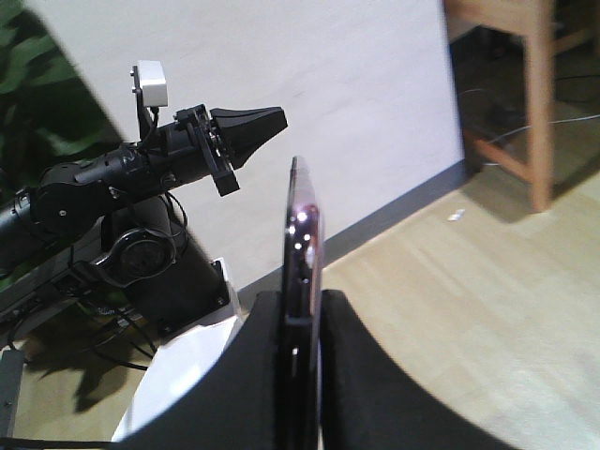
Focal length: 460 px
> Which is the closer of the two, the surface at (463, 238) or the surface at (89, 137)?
The surface at (89, 137)
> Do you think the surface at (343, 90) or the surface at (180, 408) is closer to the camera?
The surface at (180, 408)
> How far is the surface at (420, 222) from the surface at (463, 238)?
0.17 metres
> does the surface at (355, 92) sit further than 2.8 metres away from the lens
No
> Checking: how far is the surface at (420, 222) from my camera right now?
1.63 metres
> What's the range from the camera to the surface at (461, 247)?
1.48 metres
